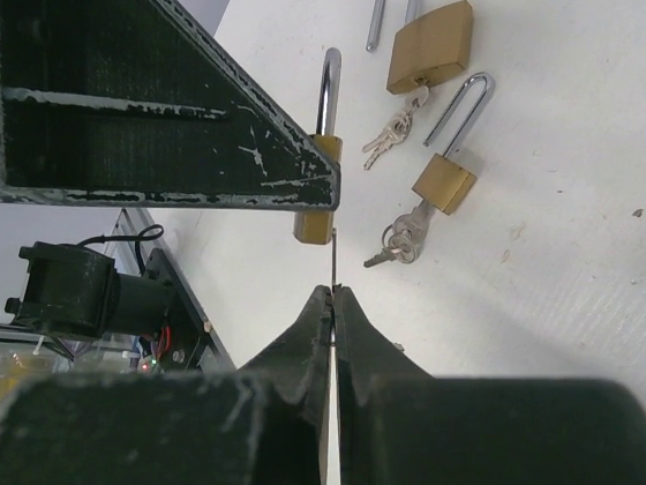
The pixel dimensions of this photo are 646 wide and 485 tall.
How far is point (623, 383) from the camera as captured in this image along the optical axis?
0.561 feet

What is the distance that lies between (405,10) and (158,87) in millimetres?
275

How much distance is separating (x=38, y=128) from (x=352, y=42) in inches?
12.29

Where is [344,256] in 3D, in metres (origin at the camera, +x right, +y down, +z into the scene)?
(0.015, 0.010, 0.311)

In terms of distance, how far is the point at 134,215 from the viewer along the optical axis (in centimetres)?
68.7

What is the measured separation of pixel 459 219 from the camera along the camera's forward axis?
0.248 metres

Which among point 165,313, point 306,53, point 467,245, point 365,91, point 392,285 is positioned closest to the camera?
point 467,245

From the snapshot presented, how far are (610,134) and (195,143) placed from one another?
185 mm

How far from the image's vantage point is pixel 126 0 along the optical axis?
108 mm

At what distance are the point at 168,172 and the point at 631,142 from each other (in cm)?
19.2

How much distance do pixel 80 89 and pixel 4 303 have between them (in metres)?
0.359

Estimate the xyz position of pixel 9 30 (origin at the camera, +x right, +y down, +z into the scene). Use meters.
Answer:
(-0.067, -0.045, 0.098)

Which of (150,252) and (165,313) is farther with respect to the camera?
(150,252)

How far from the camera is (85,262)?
0.423 m

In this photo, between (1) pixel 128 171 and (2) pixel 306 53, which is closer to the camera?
(1) pixel 128 171

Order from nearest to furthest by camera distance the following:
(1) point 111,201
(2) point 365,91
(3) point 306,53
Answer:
(1) point 111,201, (2) point 365,91, (3) point 306,53

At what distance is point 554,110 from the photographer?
0.222 m

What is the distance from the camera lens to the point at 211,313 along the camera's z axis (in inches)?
16.94

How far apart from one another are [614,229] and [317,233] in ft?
0.459

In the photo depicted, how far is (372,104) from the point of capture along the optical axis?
33.0 cm

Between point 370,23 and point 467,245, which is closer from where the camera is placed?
point 467,245

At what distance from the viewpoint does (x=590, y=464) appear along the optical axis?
30mm

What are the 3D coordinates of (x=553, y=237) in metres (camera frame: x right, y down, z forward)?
(0.108, -0.002, 0.206)
